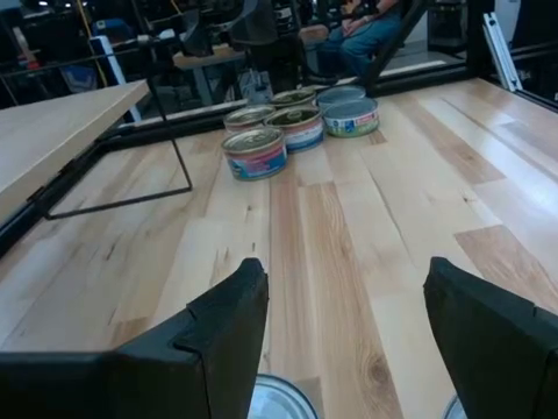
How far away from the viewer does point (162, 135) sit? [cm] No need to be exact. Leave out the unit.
73
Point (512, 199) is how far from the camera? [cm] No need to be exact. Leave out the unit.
37
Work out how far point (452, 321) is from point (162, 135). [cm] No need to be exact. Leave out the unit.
72
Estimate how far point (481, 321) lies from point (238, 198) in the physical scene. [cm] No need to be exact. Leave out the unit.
43
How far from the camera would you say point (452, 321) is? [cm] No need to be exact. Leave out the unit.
8
